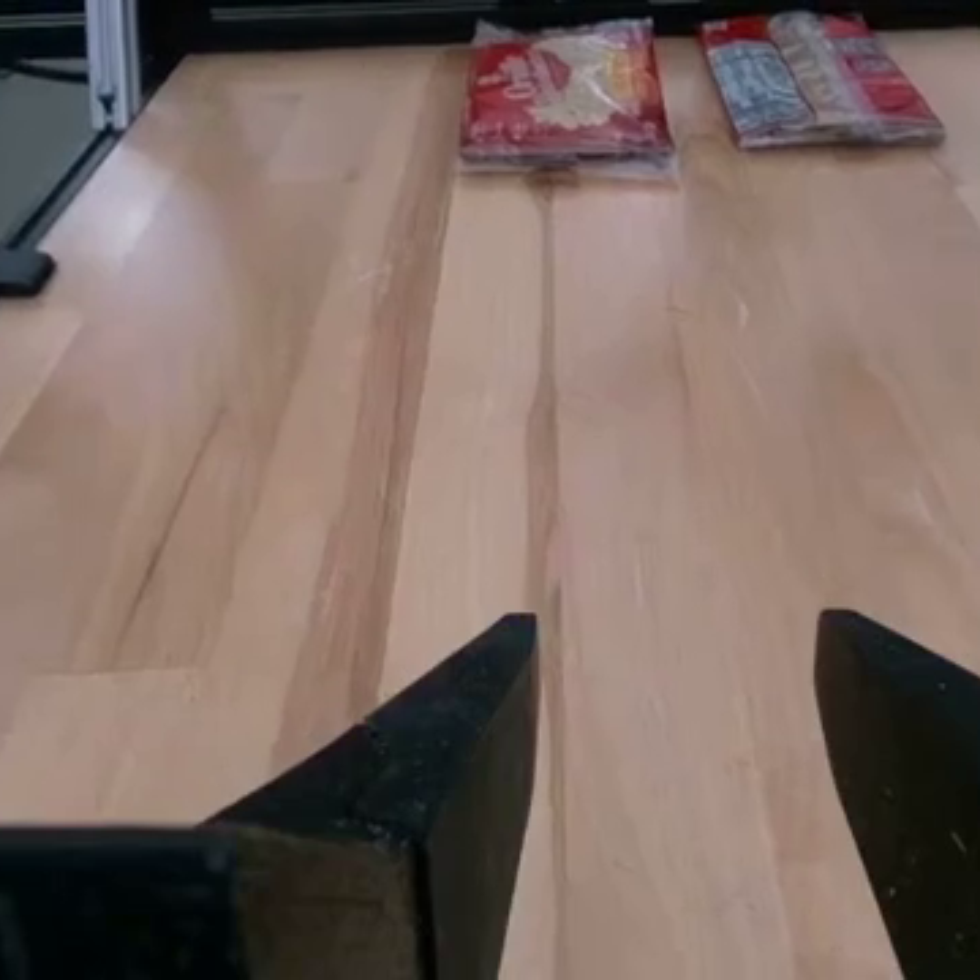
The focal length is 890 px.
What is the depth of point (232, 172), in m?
0.434
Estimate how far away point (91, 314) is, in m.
0.350
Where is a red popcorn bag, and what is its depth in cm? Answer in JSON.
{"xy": [564, 110], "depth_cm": 44.0}
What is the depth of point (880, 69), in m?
0.476
